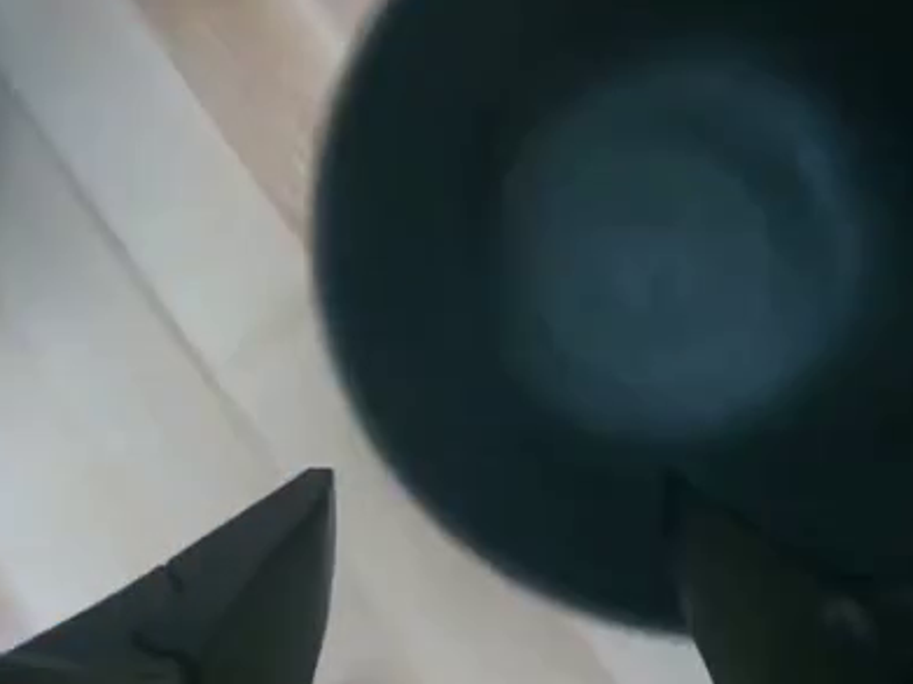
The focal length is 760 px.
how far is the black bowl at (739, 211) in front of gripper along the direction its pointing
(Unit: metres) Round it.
Approx. 0.09 m
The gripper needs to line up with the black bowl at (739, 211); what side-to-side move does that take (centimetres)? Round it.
Right: 7 cm
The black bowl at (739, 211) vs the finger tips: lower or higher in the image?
Higher
